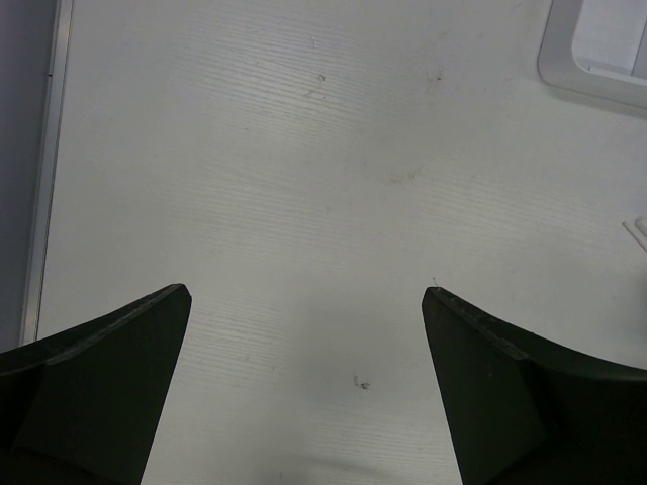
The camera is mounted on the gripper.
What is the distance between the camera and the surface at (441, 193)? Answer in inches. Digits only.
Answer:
13.4
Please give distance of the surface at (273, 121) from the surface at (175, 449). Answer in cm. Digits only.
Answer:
30.4
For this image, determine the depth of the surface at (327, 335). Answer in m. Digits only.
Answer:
0.352
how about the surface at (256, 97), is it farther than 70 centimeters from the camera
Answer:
no
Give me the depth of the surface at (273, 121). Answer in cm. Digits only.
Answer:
32.0
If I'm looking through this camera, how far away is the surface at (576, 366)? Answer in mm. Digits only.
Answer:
72
